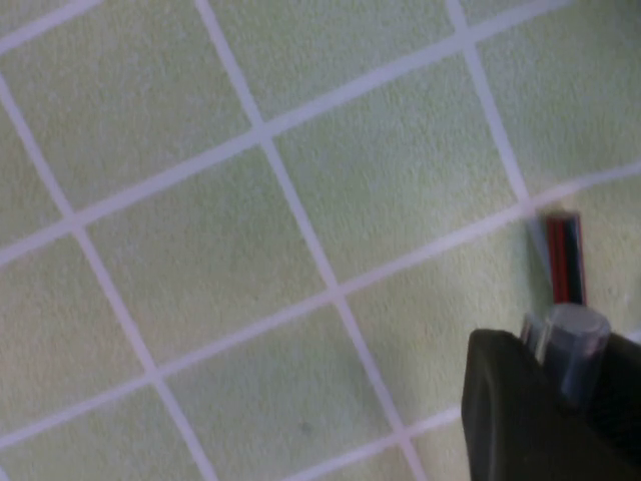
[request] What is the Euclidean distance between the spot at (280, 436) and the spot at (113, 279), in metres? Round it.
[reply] around 0.06 metres
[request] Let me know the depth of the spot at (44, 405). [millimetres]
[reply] around 149 millimetres
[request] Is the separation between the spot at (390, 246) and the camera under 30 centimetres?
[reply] yep
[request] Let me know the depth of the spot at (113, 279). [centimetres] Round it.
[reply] around 14 centimetres
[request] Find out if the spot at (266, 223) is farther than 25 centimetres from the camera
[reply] nope
